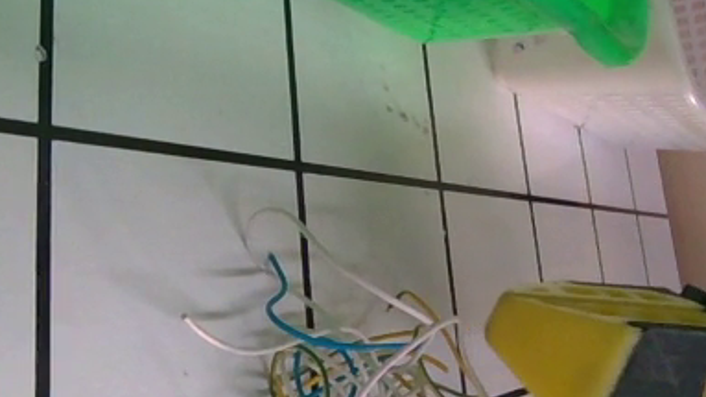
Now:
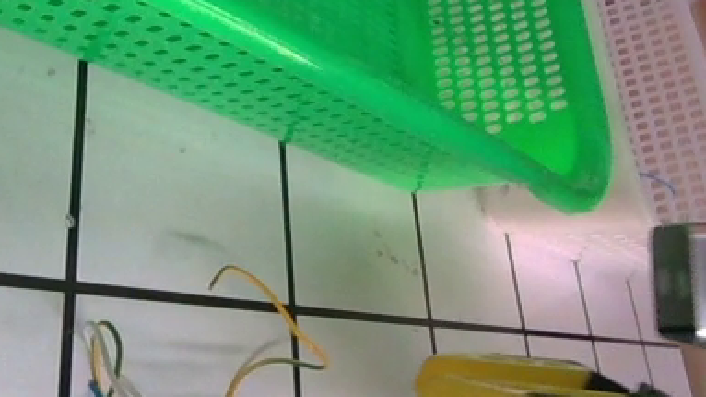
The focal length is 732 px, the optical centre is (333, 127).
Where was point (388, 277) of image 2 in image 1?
[397, 136]
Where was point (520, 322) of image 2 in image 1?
[526, 187]
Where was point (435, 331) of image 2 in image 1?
[445, 194]
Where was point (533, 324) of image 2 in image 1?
[538, 190]
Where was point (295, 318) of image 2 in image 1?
[301, 176]
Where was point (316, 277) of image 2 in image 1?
[323, 132]
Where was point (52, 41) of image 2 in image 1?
out of view
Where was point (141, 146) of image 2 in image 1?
out of view
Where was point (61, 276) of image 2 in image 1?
[34, 118]
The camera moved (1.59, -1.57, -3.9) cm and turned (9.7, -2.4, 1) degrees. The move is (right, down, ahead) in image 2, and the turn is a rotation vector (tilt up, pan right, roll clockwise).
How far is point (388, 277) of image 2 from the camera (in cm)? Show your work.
Match in image 1: (397, 136)
Lens distortion: small
Corrected for the turn = (397, 136) rotated by (-9.7, 2.4, -1) degrees = (431, 260)
Shift in x = 431 - 388 = 43 px
Pixels from centre = 431 - 333 = 98 px
Depth = (focal length * move right - pixels from centre * move ahead) / shift = (732 * 1.59 - 98 * (-3.9)) / 43 = (1163.88 - (-382.2)) / 43 = 1546.08 / 43 = 36.0 cm
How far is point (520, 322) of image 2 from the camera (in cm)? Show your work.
Match in image 1: (526, 187)
Lens distortion: small
Corrected for the turn = (526, 187) rotated by (-9.7, 2.4, -1) degrees = (568, 312)
Shift in x = 568 - 520 = 48 px
Pixels from centre = 568 - 333 = 235 px
Depth = (focal length * move right - pixels from centre * move ahead) / shift = (732 * 1.59 - 235 * (-3.9)) / 48 = (1163.88 - (-916.5)) / 48 = 2080.38 / 48 = 43.3 cm
